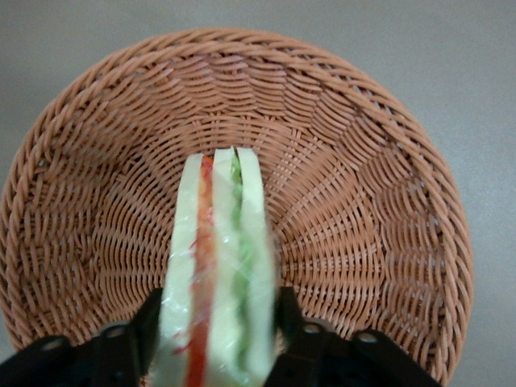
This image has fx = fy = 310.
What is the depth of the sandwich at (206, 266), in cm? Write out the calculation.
Physical size: about 5.0 cm
Opposite edges: (168, 266), (276, 267)
Apparent size = sqrt((276 - 168)^2 + (267 - 266)^2) = 108 px
Distance = focal length * physical size / apparent size = 310 * 5.0 / 108 = 14.4 cm
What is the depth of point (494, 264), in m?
0.218
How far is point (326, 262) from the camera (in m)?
0.218
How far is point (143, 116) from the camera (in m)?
0.211
